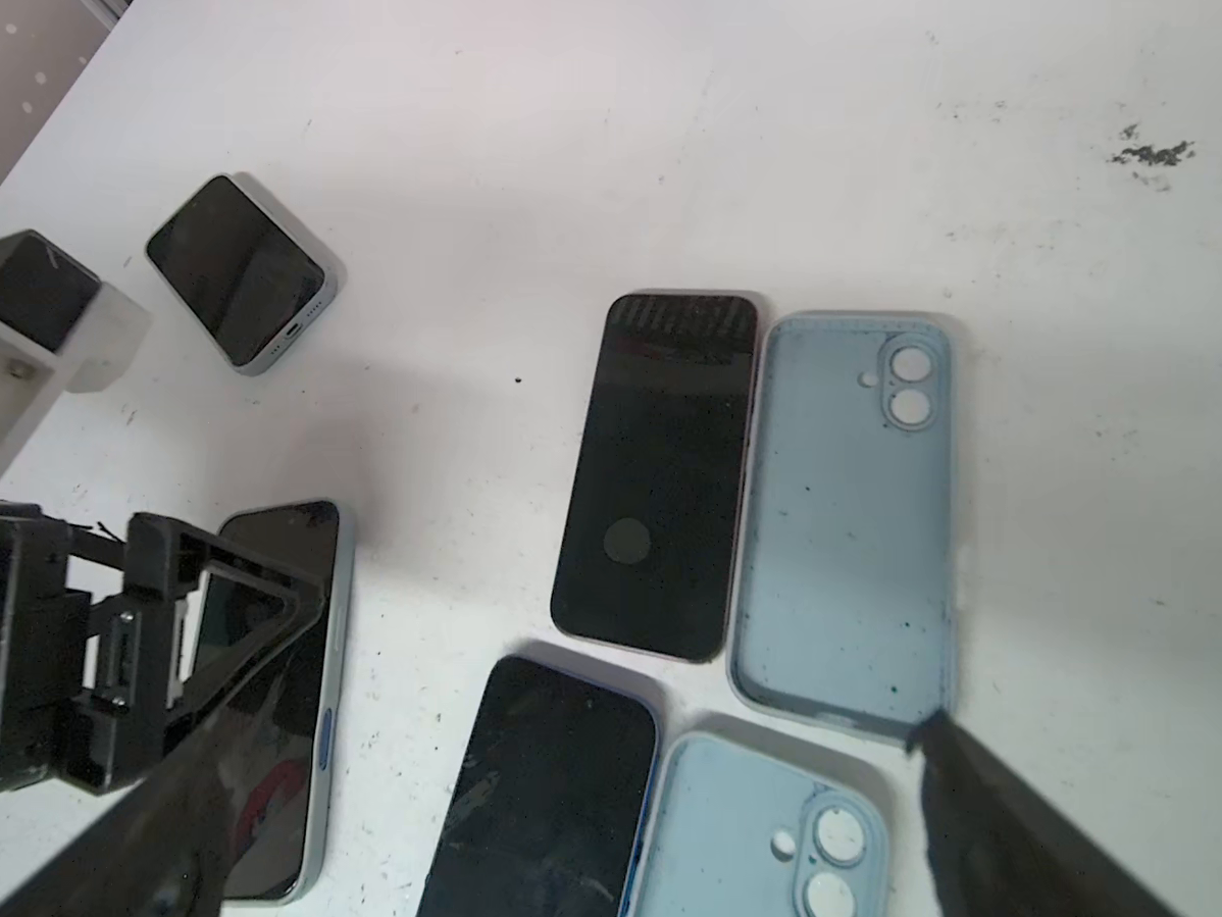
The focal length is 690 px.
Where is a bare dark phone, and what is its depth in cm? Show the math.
Pixel: (538, 825)
Opposite edges: (445, 818), (630, 874)
Apparent size = √((630 − 445)² + (874 − 818)²) = 193 px
Actual size ≈ 7.1 cm
Distance = focal length × actual size ÷ apparent size = 690 × 7.1 ÷ 193 = 25.4 cm
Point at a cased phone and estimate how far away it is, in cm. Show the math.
Pixel: (239, 274)
Opposite edges: (195, 316), (292, 220)
Apparent size = √((292 − 195)² + (316 − 220)²) = 136 px
Actual size ≈ 7.9 cm
Distance = focal length × actual size ÷ apparent size = 690 × 7.9 ÷ 136 = 40.1 cm
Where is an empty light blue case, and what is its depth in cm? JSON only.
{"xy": [761, 868], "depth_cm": 22.8}
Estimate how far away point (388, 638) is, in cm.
30.2
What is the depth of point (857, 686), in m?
0.24
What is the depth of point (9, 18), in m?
0.61
